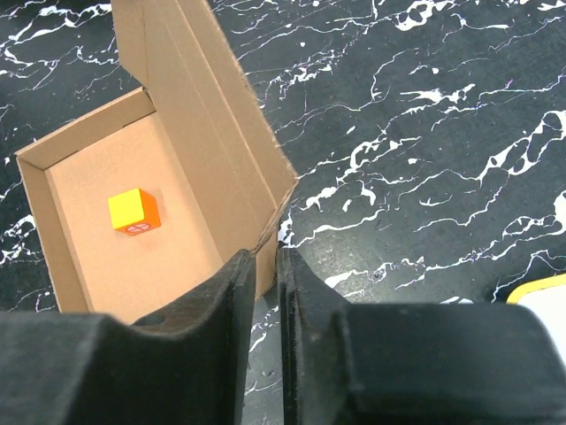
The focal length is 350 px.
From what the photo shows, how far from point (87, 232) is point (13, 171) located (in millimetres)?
112

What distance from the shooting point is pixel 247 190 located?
174 mm

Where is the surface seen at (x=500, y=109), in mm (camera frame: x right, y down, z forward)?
(186, -92, 297)

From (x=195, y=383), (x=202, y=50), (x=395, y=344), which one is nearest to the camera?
(x=395, y=344)

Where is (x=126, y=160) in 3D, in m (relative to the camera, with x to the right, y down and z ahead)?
(-0.147, -0.052, 0.325)

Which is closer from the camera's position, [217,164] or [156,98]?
[217,164]

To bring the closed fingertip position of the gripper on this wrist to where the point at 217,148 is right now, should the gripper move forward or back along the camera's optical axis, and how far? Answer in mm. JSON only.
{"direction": "forward", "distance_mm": 49}

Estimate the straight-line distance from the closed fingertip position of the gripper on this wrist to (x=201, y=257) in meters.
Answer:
0.16

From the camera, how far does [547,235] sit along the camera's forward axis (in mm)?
268

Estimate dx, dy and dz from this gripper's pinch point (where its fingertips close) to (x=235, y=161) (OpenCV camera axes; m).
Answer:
(-0.016, -0.044, 0.025)

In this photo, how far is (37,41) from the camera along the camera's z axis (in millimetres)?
377

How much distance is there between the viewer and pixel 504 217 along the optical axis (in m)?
0.28

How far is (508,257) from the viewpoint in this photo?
0.27 meters

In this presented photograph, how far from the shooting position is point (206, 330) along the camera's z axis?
0.07 m

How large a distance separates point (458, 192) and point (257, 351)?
0.680 ft

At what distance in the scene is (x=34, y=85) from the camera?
36.3cm

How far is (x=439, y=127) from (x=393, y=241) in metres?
0.11

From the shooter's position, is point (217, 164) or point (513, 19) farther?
point (513, 19)

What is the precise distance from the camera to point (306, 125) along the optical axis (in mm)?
315

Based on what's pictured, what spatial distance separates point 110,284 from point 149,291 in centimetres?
3.6

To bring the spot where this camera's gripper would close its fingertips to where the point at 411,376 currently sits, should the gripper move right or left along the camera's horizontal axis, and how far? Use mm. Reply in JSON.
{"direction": "right", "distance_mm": 19}

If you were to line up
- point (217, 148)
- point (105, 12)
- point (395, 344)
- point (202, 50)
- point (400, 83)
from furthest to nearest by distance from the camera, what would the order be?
1. point (105, 12)
2. point (400, 83)
3. point (217, 148)
4. point (202, 50)
5. point (395, 344)

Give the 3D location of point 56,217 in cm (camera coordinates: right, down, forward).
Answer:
(-20.9, 0.1, 31.6)

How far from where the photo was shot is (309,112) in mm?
318

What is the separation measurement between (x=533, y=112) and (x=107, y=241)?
38.6cm

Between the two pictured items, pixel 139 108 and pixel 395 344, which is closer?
pixel 395 344

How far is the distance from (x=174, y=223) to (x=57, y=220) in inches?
4.42
